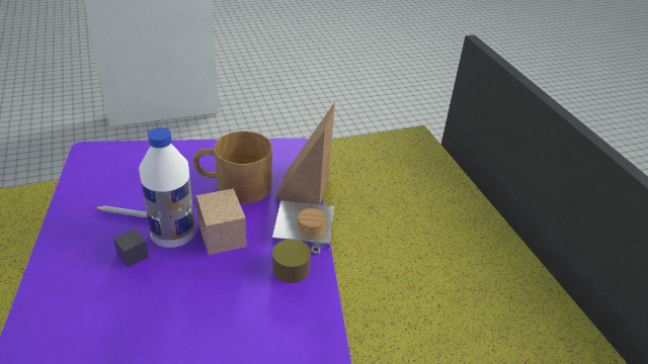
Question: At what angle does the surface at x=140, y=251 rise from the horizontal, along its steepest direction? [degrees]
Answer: 90

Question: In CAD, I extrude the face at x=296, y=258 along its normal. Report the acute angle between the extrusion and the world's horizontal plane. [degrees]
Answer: 90

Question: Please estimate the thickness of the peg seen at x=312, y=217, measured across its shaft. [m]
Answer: 0.043

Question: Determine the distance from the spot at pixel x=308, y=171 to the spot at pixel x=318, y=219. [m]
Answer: 0.083

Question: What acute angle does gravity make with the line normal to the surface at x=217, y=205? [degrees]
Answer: 0

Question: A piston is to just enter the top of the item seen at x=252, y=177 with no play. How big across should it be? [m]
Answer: 0.090

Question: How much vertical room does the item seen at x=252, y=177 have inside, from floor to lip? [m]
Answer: 0.078

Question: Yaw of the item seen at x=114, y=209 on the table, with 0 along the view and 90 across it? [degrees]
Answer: 84

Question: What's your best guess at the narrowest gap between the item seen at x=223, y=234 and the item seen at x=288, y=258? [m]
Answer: 0.053

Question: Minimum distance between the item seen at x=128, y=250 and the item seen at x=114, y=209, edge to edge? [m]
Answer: 0.056

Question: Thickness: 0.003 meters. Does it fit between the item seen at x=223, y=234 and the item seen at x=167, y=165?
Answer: yep

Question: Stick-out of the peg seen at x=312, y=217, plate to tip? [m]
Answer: 0.020

